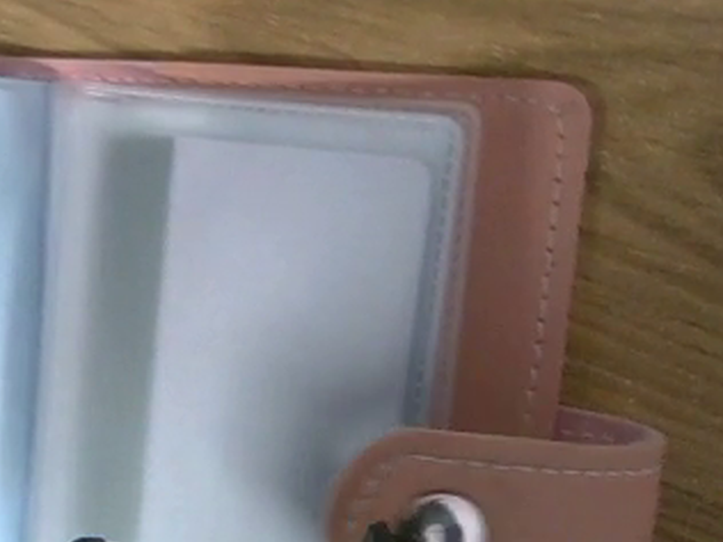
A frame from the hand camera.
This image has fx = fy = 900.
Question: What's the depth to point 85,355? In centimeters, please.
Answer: I'd estimate 13 centimeters.

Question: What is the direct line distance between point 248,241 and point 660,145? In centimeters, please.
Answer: Just about 5 centimeters.

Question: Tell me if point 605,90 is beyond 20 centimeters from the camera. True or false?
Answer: False

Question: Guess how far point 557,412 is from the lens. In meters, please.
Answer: I'd say 0.12 meters.

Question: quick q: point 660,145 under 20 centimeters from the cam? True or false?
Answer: True

